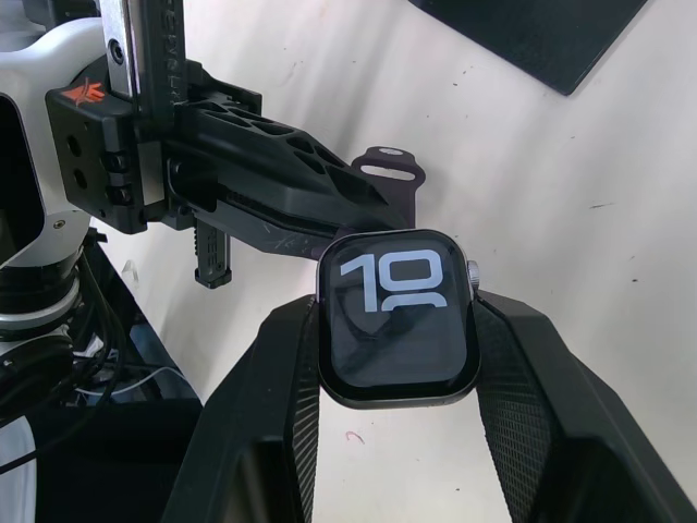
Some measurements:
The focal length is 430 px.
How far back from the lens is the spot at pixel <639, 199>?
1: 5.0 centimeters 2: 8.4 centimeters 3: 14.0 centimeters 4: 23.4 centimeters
3: 14.0 centimeters

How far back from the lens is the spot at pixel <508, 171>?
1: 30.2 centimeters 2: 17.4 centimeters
2: 17.4 centimeters

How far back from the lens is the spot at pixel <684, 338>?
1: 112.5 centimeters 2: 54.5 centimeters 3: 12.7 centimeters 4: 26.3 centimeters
3: 12.7 centimeters

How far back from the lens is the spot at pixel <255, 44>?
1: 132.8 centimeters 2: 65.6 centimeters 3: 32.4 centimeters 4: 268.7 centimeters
3: 32.4 centimeters

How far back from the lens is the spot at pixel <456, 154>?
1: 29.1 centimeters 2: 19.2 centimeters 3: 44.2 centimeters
2: 19.2 centimeters

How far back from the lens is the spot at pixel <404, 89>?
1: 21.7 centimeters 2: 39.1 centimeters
1: 21.7 centimeters

